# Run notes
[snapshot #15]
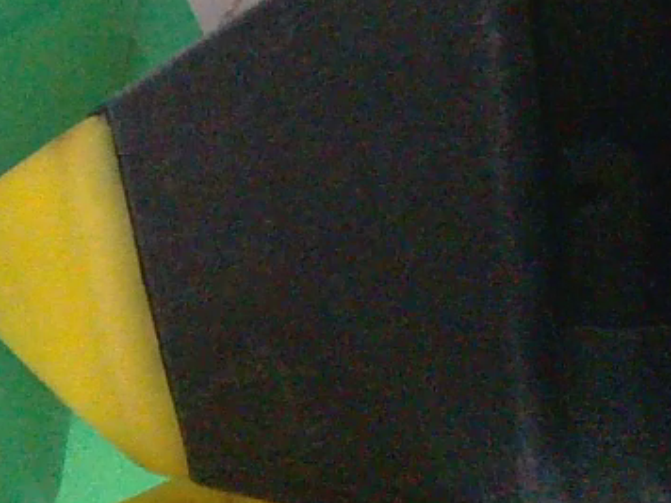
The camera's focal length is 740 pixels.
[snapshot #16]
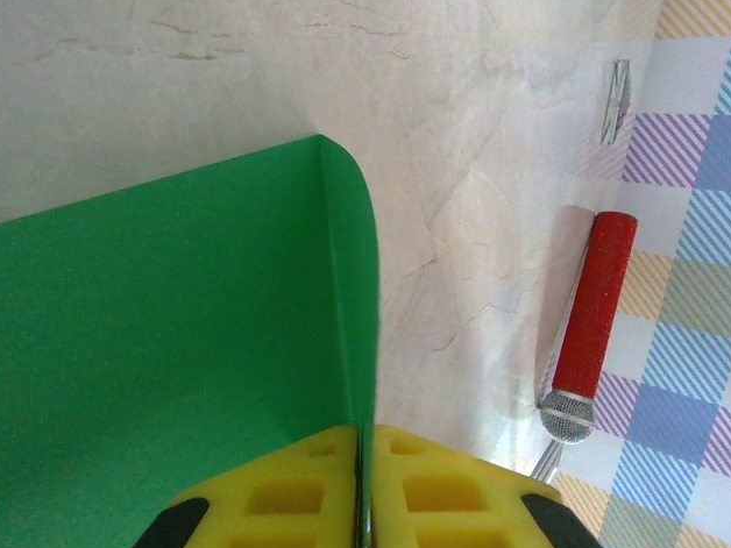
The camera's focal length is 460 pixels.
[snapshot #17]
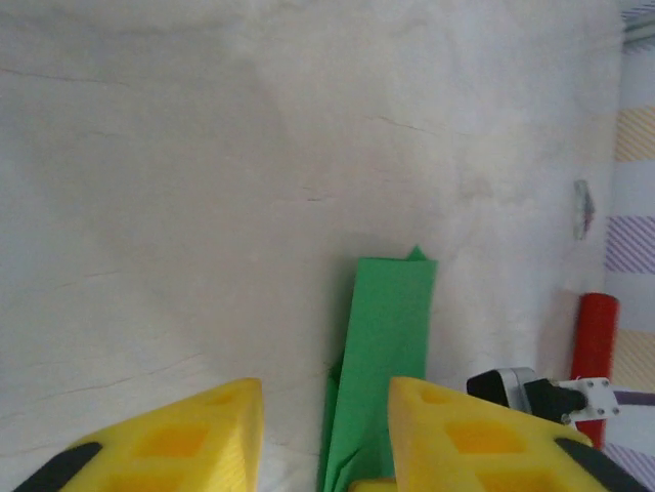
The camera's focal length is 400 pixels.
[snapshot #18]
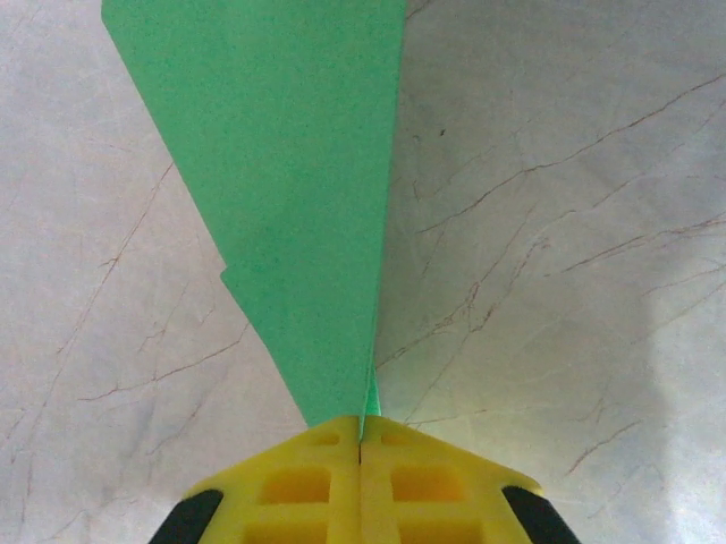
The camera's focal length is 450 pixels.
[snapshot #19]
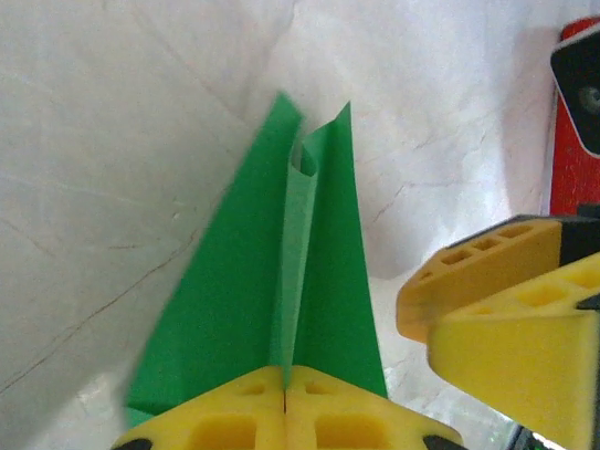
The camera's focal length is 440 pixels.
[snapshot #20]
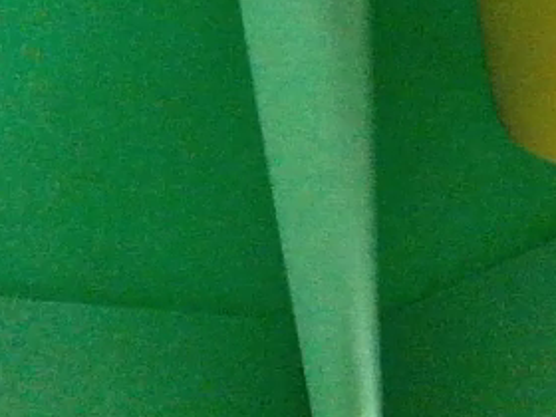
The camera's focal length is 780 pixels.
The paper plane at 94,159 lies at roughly 9.0 cm from the camera.
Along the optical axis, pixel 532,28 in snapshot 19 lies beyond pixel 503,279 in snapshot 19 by 16.4 cm.
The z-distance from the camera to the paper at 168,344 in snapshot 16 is 9.4 cm.
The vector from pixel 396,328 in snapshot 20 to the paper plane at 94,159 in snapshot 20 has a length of 4.2 cm.
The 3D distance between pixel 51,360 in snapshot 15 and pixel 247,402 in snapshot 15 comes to 2.6 cm.
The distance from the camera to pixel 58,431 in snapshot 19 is 9.0 cm.
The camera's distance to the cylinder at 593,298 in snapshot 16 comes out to 44.9 cm.
